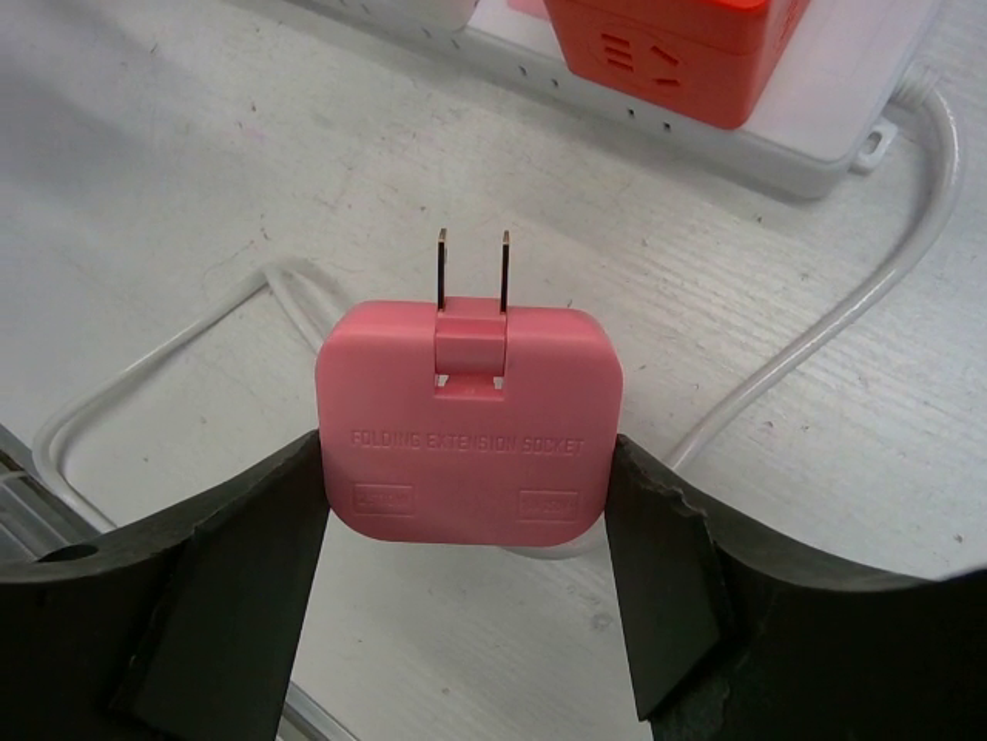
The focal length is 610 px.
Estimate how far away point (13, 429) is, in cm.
30.5
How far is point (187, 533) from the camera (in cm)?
8.5
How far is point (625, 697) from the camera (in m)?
0.21
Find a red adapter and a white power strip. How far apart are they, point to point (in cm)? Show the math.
Red adapter: at (471, 409), depth ≈ 12.7 cm
White power strip: at (818, 127), depth ≈ 17.0 cm
Gap across the image ≈ 12.4 cm
Depth gap = 17.0 - 12.7 = 4.3 cm
Straight-line distance = sqrt(gap across the image^2 + depth gap^2) = sqrt(12.4^2 + 4.3^2) = 13.1 cm
